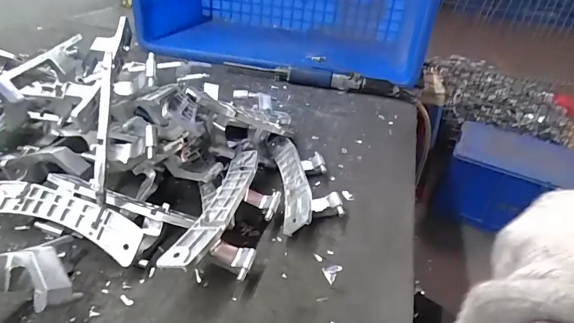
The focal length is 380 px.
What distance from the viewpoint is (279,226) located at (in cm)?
38.1

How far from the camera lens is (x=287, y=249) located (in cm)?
34.7

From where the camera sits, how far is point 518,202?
5.022 feet

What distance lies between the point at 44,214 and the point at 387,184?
1.151ft

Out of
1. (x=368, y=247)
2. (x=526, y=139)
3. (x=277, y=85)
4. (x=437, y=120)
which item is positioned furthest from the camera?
(x=526, y=139)

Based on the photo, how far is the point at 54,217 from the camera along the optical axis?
0.317m

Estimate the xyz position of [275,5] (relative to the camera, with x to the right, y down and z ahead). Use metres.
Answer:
(-0.027, -0.381, 0.922)

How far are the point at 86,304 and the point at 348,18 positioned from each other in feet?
2.763

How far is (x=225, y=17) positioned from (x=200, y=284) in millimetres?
802

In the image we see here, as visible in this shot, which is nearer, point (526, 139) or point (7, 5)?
point (7, 5)

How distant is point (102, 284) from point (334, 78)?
0.499 m

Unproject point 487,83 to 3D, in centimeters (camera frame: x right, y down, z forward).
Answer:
(113.1, -44.0, 213.1)

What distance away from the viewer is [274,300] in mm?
299

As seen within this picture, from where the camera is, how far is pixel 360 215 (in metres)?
0.400

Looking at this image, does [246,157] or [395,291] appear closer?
[395,291]

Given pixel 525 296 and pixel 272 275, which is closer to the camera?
pixel 525 296

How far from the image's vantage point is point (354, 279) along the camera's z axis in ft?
1.066

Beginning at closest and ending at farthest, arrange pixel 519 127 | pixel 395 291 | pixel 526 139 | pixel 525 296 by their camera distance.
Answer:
pixel 525 296 → pixel 395 291 → pixel 526 139 → pixel 519 127

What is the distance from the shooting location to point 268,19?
0.942 m

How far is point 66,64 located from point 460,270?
55.35 inches

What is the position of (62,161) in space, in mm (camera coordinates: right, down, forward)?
(-225, 0, 379)

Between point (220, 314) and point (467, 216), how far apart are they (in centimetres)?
154.3

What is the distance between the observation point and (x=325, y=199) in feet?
1.285
